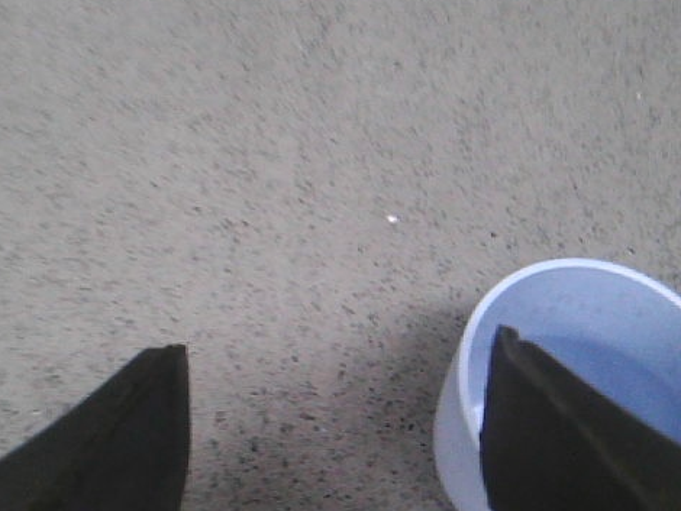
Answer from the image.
What's the length of the vector from the spot at pixel x=115, y=0 to the spot at pixel x=191, y=379 (cm)? Just the number. 22.8
I'm trying to figure out if the spot at pixel x=115, y=0 or the spot at pixel x=31, y=375 is closer to the camera. Which? spot at pixel x=31, y=375
In this image, which is closer: the spot at pixel x=191, y=379 or the spot at pixel x=232, y=180? spot at pixel x=191, y=379
What's the 3D distance the spot at pixel x=658, y=99 to the spot at pixel x=119, y=233 (cm)? Just the number. 28.8
How far is the spot at pixel x=658, y=99 from me, looking through this camera (cm)? Just the number. 38.2
In three-dimensional space, how far apart are the spot at pixel x=31, y=375 and the spot at pixel x=538, y=190 (cm)? Just the number. 24.5
So how far away from us is the spot at pixel x=119, y=233 in this picture (cm)? Just the number. 32.7
Need depth of the spot at pixel x=538, y=190 from the camera. (in cm) Just the number. 35.0
